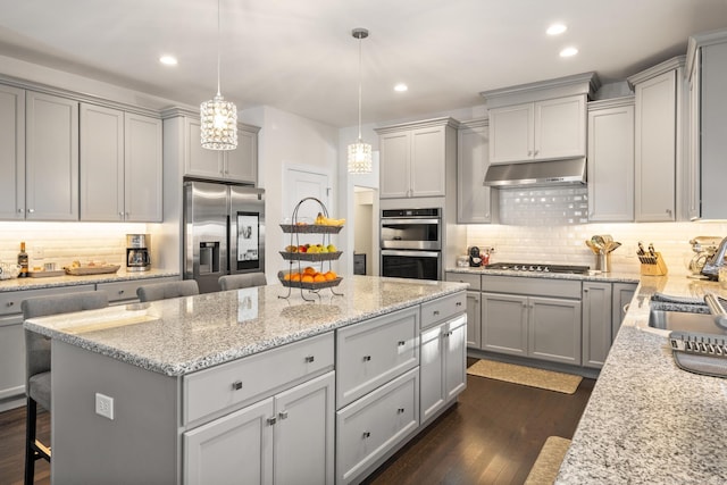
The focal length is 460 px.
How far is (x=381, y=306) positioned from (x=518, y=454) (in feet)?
4.07

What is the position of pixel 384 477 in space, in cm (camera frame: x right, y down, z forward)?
(11, 123, 240)

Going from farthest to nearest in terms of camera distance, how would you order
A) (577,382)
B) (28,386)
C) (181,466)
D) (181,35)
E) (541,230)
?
(541,230) > (577,382) > (181,35) > (28,386) > (181,466)

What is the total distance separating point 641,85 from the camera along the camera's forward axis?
387 cm

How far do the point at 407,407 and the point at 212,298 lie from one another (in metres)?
1.28

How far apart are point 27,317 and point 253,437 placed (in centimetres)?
131

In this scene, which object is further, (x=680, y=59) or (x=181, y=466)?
(x=680, y=59)

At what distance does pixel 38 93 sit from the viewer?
365cm

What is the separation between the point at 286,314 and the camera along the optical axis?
86.7 inches

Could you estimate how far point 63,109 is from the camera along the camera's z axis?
3807 millimetres

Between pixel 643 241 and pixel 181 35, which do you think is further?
pixel 643 241

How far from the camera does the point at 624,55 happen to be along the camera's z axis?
3662mm

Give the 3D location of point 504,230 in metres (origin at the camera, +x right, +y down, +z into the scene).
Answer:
(1.56, -0.14, 5.07)

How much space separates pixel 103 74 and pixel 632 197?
4.82m

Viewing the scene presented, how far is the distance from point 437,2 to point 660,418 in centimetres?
263

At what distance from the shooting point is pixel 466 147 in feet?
16.3

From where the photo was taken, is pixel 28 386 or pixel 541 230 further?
pixel 541 230

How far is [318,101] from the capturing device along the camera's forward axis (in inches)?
197

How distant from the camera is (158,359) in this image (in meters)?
1.44

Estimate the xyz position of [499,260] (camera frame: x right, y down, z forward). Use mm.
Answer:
(1504, 201, 5105)

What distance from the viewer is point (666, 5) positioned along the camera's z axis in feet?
9.37

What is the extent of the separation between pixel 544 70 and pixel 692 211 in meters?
1.68

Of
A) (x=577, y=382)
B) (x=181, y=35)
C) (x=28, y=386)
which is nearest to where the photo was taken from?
(x=28, y=386)
